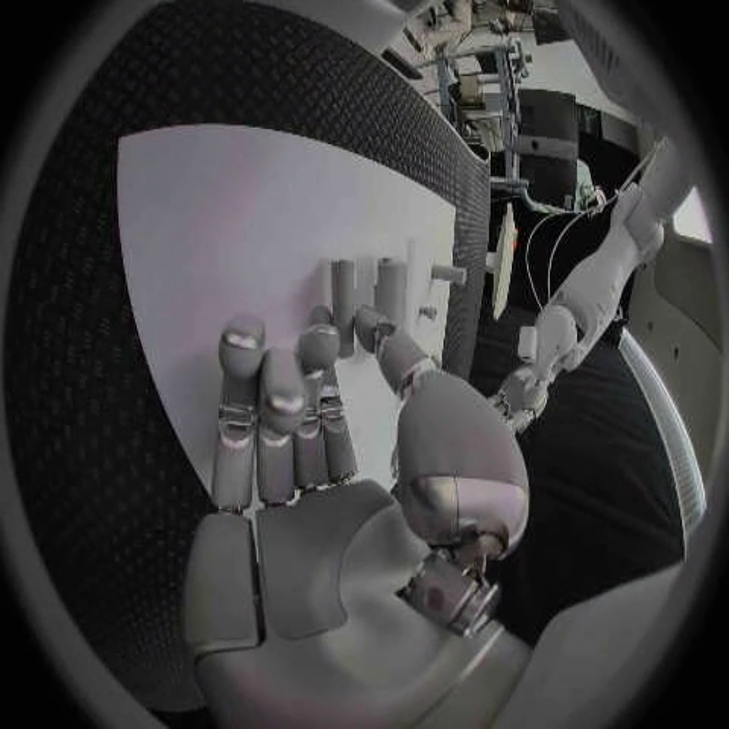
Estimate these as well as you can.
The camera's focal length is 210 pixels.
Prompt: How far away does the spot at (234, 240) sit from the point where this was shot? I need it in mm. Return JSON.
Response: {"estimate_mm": 86}

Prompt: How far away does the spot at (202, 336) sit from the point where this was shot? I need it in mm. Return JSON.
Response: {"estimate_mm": 86}

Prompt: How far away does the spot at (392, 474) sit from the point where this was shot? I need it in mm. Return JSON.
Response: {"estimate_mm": 320}

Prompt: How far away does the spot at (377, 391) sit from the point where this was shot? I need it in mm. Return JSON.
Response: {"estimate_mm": 221}

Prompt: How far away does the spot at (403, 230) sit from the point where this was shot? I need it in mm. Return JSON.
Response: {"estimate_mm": 186}

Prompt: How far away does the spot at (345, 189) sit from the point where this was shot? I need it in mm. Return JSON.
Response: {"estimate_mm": 126}

